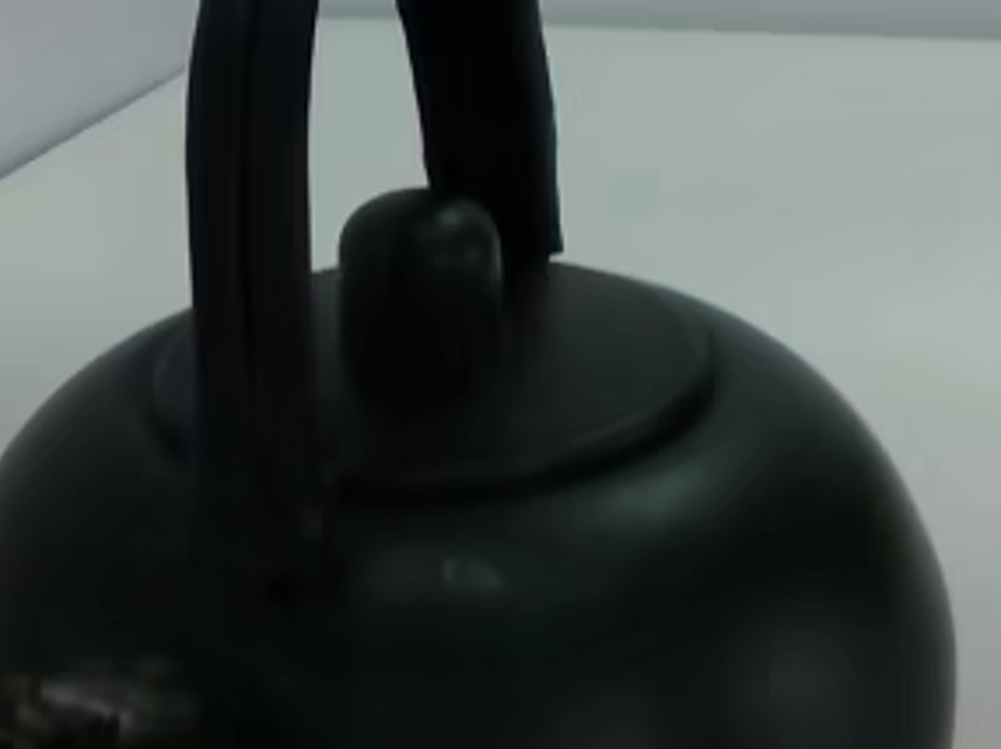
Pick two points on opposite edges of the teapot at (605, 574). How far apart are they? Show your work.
Physical size ≈ 12.0 cm
Endpoints: (96, 360), (951, 719)
Apparent size = √((951 − 96)² + (719 − 360)²) = 927 px
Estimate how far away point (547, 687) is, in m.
0.234
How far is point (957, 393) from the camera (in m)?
0.462
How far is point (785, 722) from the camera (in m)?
0.244
